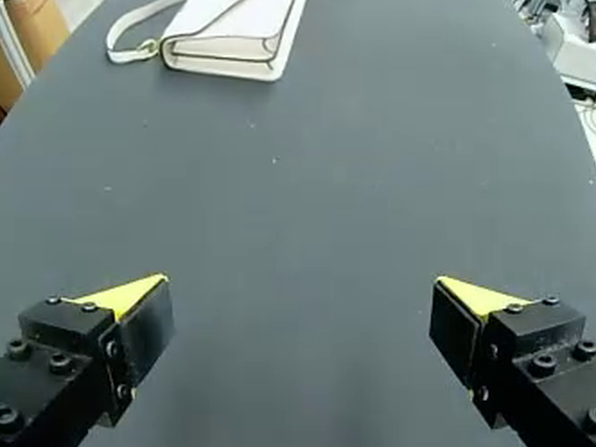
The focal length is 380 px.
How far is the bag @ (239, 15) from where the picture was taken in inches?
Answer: about 13.7 inches
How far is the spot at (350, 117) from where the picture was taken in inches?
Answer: about 14.0 inches
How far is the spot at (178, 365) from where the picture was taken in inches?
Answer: about 9.5 inches
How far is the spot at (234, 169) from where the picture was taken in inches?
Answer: about 12.7 inches
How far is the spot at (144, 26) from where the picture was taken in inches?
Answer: about 17.5 inches
